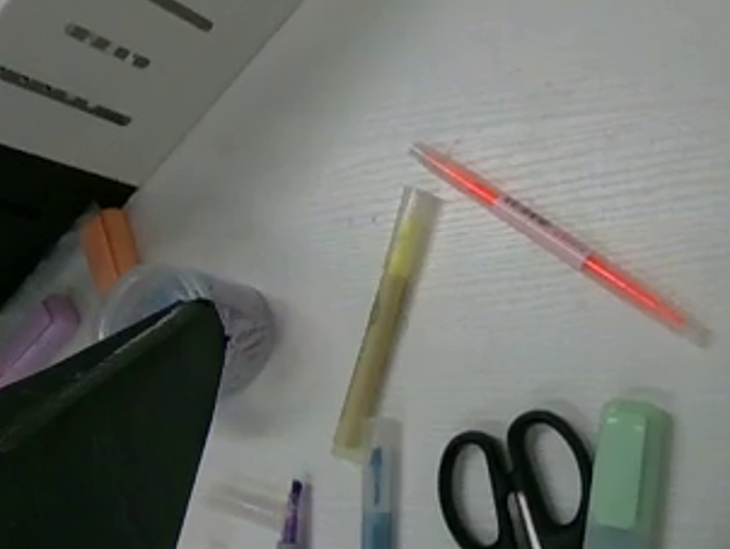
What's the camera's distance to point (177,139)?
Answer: 50.1 cm
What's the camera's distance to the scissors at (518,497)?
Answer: 37.2 cm
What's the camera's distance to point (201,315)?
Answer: 14.9 cm
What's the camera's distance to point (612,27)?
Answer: 38.6 cm
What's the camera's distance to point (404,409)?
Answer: 41.0 cm
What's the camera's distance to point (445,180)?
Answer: 41.4 cm
